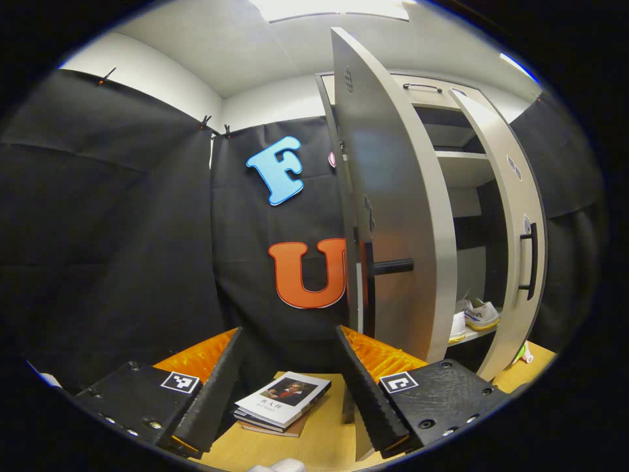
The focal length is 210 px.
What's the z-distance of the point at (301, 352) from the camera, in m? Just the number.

0.818

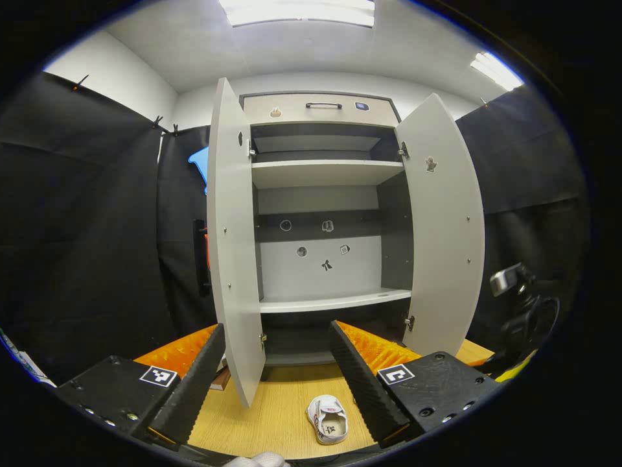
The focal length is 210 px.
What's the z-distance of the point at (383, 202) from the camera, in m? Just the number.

0.781

